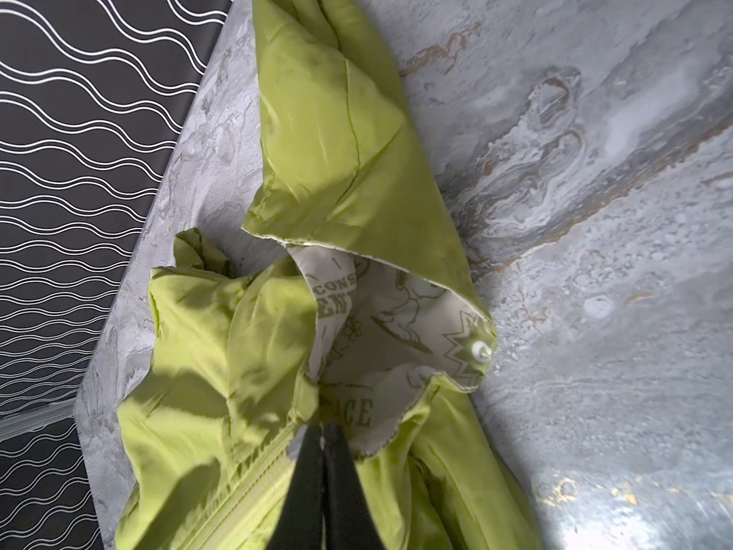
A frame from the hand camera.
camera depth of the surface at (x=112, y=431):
21.2 inches
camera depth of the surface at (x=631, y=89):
6.1 inches
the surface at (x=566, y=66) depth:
6.5 inches
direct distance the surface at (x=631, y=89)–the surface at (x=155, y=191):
20.6 inches
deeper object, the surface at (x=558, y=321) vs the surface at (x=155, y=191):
the surface at (x=155, y=191)
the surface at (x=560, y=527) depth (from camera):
7.2 inches
